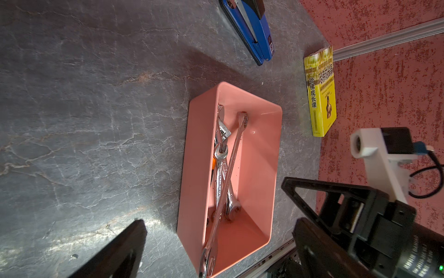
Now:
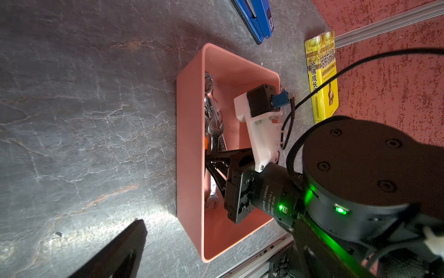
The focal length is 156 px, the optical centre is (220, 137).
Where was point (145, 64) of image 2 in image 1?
[154, 95]
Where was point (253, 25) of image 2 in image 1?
[254, 49]
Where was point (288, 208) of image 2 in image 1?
moved
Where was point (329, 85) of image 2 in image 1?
[327, 98]
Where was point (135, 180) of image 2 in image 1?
[144, 202]
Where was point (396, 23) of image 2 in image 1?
[392, 40]
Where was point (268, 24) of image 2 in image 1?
[269, 48]
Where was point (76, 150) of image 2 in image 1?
[92, 178]
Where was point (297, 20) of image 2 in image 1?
[297, 38]
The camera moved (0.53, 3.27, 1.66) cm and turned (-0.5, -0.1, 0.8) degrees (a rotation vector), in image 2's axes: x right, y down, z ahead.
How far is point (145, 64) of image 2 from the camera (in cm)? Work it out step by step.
Match in image 1: (154, 95)
Lens distortion: small, but non-square pixels can throw off triangulation
Estimated depth ≈ 20.7 cm
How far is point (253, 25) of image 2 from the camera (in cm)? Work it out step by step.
Match in image 1: (254, 49)
Lens distortion: small, but non-square pixels can throw off triangulation
Estimated depth ≈ 32.6 cm
